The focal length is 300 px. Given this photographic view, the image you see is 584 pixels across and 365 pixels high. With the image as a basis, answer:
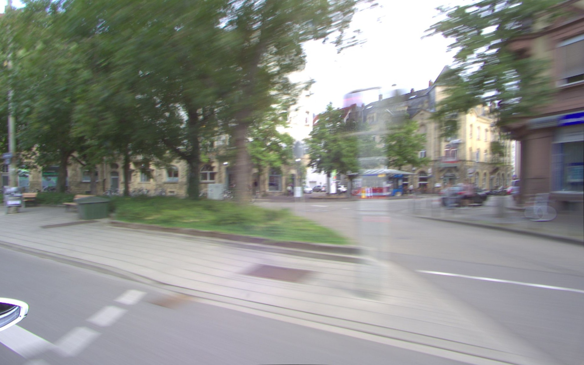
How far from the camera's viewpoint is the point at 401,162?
38.3m

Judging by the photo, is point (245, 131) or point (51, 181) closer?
point (245, 131)

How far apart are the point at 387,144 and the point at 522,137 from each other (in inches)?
930

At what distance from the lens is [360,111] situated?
414 cm

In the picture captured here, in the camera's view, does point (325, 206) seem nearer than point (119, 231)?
No

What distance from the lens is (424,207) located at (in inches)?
779

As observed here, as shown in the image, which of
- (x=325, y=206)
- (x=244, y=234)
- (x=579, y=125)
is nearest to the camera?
(x=244, y=234)

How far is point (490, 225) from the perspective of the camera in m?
10.6

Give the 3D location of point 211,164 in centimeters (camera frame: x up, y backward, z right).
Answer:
(267, -3538, -952)

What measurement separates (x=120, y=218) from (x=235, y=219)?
4943 millimetres

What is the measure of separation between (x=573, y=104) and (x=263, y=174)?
22.1 m

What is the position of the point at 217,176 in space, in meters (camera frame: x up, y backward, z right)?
(1.31, -35.11, -8.76)

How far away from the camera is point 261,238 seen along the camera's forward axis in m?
6.98

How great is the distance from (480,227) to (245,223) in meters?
8.58

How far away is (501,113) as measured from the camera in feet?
40.2

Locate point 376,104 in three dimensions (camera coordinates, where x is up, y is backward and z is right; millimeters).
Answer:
(1073, -3995, 1121)

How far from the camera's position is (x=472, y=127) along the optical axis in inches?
1953

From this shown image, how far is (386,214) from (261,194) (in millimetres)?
15801

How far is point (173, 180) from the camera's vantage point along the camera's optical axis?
122ft

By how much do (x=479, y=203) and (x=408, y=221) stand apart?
11.5 meters

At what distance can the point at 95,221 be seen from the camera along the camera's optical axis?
11.0 meters

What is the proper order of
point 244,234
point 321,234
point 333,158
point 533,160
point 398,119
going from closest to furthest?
point 398,119
point 321,234
point 244,234
point 533,160
point 333,158

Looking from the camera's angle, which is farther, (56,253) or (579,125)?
(579,125)
